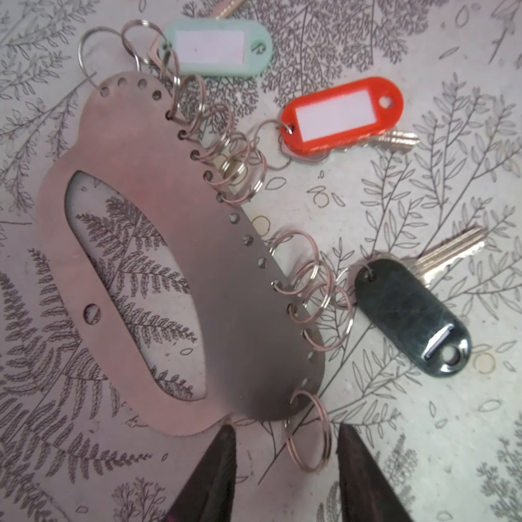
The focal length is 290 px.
Question: how do i move the hand so it points straight at the red-tagged key at (334, 118), left/right and up/down
Roughly is fine. Use a full sentence.
Answer: The planar move that aligns the end effector with the red-tagged key at (334, 118) is 2 cm right and 9 cm up.

Question: how do i move the hand so it points straight at the black-tagged key at (398, 303), left/right and up/down
Roughly is fine. Use a full sentence.
Answer: The planar move that aligns the end effector with the black-tagged key at (398, 303) is 4 cm right and 3 cm up.

Question: would 2.8 cm of forward travel leave the gripper short of the red-tagged key at (334, 118)
Answer: yes

Question: I need the approach-axis distance from the fingertips to the black-tagged key at (398, 303). Roughly is fine. Use a full sentence.
Answer: Along where the gripper points, the separation between its tips and the black-tagged key at (398, 303) is 3 cm.

